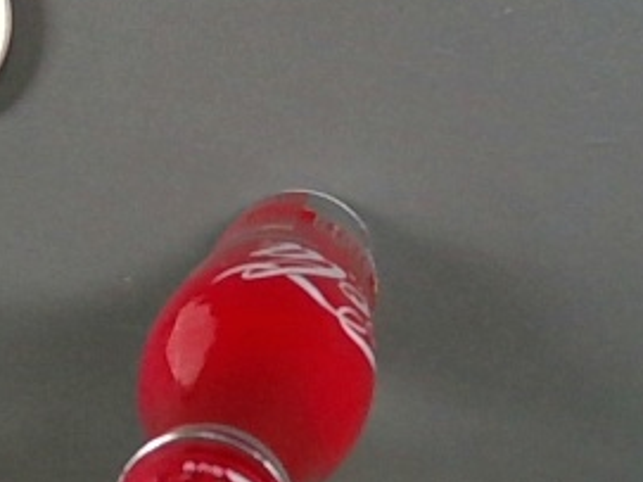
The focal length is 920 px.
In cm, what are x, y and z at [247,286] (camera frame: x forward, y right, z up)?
(18.9, -1.5, -0.9)

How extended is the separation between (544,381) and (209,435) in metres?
0.187

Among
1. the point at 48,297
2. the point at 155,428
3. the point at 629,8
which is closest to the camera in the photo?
the point at 155,428

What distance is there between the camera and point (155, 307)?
1.006 ft

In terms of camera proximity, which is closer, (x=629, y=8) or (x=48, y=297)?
(x=629, y=8)

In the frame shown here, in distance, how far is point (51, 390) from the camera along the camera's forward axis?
314 millimetres

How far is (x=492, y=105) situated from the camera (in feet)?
0.954

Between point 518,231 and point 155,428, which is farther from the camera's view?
point 518,231

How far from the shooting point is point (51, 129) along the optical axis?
297 millimetres

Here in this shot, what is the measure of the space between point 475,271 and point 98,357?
13.0cm

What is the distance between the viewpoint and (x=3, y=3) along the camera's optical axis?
28.8 cm

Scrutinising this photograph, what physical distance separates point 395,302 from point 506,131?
6.6 centimetres

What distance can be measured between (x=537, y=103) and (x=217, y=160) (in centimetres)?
10.4

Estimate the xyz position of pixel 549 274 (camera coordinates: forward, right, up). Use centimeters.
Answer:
(30.0, 7.4, -1.0)

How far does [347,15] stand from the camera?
28.7cm

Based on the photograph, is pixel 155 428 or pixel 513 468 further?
pixel 513 468

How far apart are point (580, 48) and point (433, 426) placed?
132 mm

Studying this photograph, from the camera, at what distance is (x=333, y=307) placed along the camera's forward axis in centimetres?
19.1

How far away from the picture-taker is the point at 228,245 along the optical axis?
23.7cm

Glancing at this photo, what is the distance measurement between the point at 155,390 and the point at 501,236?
154 mm

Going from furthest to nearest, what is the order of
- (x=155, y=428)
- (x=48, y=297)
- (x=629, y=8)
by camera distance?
1. (x=48, y=297)
2. (x=629, y=8)
3. (x=155, y=428)

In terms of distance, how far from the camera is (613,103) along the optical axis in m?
0.289

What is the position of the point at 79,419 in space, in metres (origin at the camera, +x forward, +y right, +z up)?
(0.315, -0.083, -0.061)
